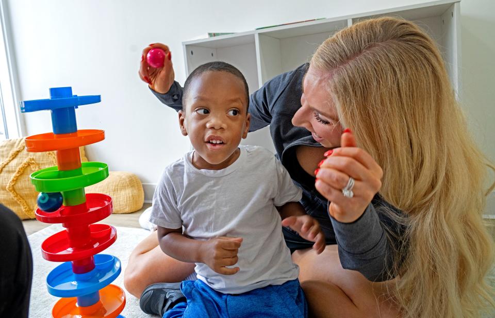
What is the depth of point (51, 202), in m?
0.854
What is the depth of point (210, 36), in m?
2.061
